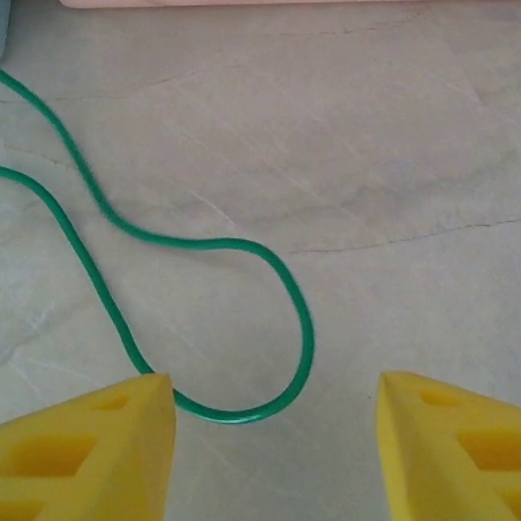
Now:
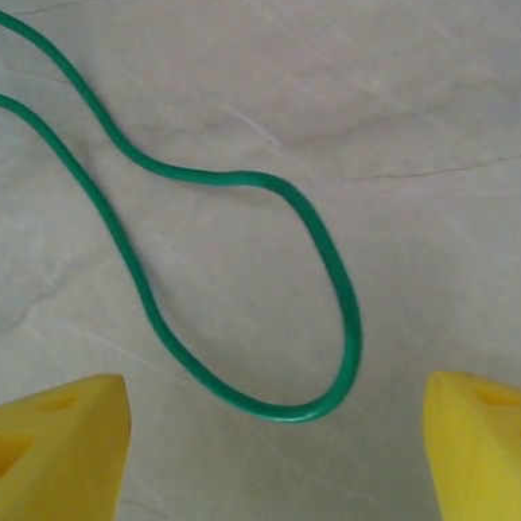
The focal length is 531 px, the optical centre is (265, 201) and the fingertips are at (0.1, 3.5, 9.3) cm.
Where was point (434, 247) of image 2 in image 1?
[345, 302]
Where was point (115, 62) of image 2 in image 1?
[103, 149]
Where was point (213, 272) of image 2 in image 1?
[180, 318]
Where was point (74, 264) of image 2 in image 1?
[59, 311]
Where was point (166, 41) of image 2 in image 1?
[146, 136]
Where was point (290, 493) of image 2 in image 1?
[236, 494]
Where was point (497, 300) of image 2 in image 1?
[388, 342]
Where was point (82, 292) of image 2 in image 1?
[65, 336]
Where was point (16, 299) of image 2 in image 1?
[2, 342]
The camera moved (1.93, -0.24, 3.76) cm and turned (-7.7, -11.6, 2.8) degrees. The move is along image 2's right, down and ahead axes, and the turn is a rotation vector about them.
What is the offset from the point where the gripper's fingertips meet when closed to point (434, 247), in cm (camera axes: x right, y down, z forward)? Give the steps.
Match in image 1: (345, 302)
Lens distortion: small
With the camera's turn undone = (345, 302) rotated by (7.7, 11.6, -2.8) degrees = (461, 226)
Parallax in x = 461 - 434 = 27 px
Pixels from centre = 461 - 265 = 196 px
Depth = (focal length · move right - pixels from centre · move ahead) / parallax = (531 · 1.93 - 196 · 3.76) / 27 = (1024.83 - 736.96) / 27 = 287.87 / 27 = 10.7 cm
Right of the camera = (x - centre x) · depth / focal length = (434 - 265) · 10.7 / 531 = 3.4 cm
Down from the camera = (y - centre y) · depth / focal length = (247 - 201) · 10.7 / 531 = 0.9 cm
Offset = (right, down, depth) - fingertips = (3.4, 0.9, 10.7) - (0.1, 3.5, 9.3) = (3.3, -2.6, 1.4) cm
Is that point where the fingertips would close? no
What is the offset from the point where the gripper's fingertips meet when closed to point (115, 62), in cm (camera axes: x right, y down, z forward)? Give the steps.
Match in image 1: (103, 149)
Lens distortion: small
With the camera's turn undone = (103, 149) rotated by (7.7, 11.6, -2.8) degrees = (209, 84)
Parallax in x = 209 - 115 = 94 px
Pixels from centre = 209 - 265 = -56 px
Depth = (focal length · move right - pixels from centre · move ahead) / parallax = (531 · 1.93 - (-56) · 3.76) / 94 = (1024.83 - (-210.56)) / 94 = 1235.39 / 94 = 13.1 cm
Right of the camera = (x - centre x) · depth / focal length = (115 - 265) · 13.1 / 531 = -3.7 cm
Down from the camera = (y - centre y) · depth / focal length = (62 - 201) · 13.1 / 531 = -3.4 cm
Offset = (right, down, depth) - fingertips = (-3.7, -3.4, 13.1) - (0.1, 3.5, 9.3) = (-3.8, -6.9, 3.8) cm
Is that point where the fingertips would close? no
